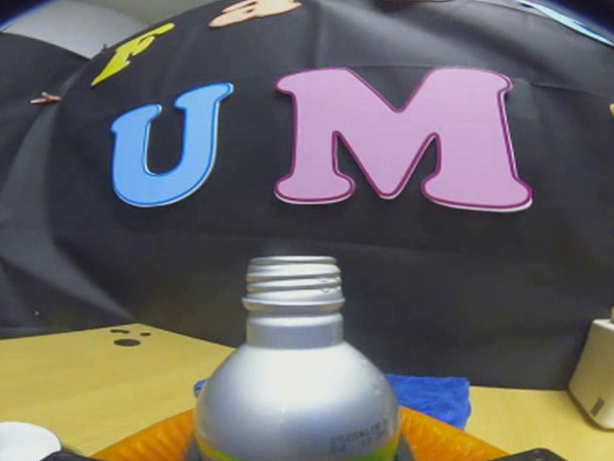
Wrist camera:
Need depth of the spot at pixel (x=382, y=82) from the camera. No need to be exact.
43 cm
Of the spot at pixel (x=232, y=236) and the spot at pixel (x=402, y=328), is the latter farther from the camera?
No
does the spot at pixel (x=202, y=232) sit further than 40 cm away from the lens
Yes
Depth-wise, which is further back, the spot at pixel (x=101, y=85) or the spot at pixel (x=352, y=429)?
The spot at pixel (x=101, y=85)
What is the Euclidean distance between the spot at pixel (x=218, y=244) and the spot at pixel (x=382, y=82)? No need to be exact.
40 cm
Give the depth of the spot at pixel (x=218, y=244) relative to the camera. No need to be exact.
54 cm
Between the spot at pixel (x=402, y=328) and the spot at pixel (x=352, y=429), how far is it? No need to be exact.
40 cm
